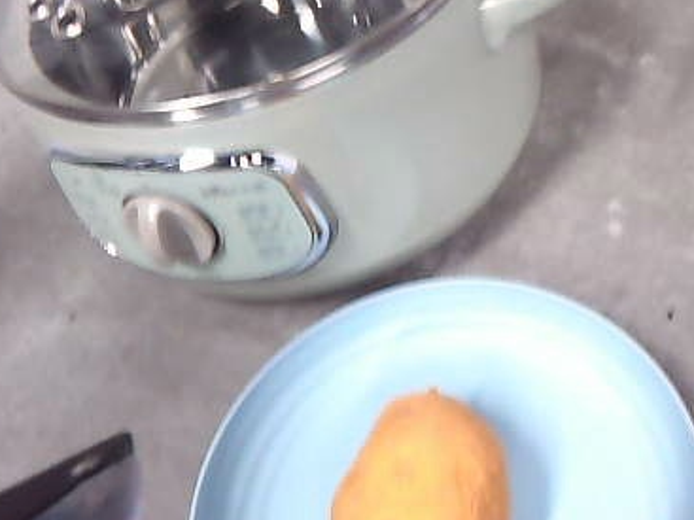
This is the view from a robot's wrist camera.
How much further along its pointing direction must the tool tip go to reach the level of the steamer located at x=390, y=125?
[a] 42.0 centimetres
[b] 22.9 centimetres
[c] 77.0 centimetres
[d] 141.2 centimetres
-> b
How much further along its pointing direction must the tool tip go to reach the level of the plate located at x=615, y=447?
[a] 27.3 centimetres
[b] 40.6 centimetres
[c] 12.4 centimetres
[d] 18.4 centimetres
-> d
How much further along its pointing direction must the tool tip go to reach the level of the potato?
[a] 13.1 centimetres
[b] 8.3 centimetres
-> a
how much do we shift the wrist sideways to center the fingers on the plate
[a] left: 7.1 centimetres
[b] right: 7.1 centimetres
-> b
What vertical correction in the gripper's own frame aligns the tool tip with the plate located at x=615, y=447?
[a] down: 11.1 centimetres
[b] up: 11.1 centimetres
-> a
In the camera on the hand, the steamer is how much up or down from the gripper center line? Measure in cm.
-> Up: 1.1 centimetres
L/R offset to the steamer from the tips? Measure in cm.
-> Left: 2.0 centimetres
